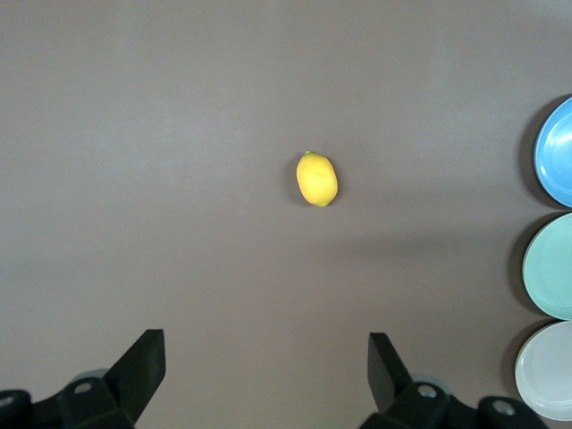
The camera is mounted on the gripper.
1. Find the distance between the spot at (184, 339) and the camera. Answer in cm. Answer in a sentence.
In this image, the depth of the spot at (184, 339) is roughly 64.6 centimetres.
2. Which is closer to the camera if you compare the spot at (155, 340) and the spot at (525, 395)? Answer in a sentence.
Between the spot at (525, 395) and the spot at (155, 340), the nearer to the camera turns out to be the spot at (155, 340).
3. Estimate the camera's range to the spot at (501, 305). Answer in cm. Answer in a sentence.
In camera coordinates, the spot at (501, 305) has a depth of 63.1 centimetres.
